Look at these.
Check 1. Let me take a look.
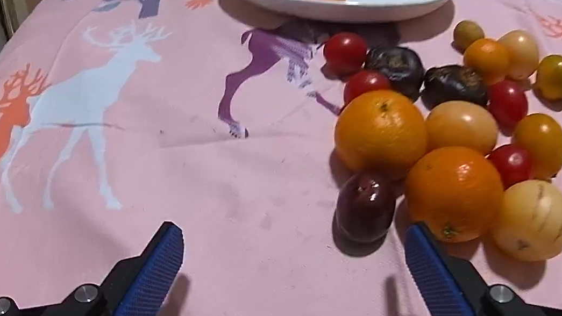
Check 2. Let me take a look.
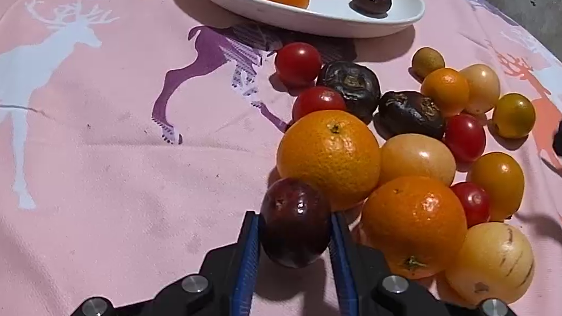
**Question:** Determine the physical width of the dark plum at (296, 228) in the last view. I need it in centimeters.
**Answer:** I'd put it at 2.3 cm.

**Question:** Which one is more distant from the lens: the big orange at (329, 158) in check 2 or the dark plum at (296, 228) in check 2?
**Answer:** The big orange, by depth.

